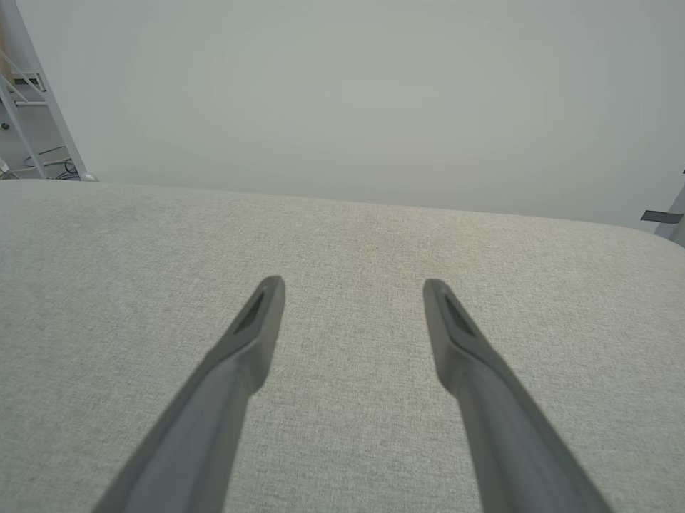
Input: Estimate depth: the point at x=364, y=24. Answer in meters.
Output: 0.517 m.
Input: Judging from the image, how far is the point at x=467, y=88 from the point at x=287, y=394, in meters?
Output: ~0.529 m
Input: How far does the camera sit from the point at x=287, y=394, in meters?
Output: The depth is 0.231 m.
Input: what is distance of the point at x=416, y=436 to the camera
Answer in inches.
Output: About 8.4 in from the camera.
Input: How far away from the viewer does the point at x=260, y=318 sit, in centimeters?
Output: Looks like 8.9 cm.
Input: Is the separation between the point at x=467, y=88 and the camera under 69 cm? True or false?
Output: true
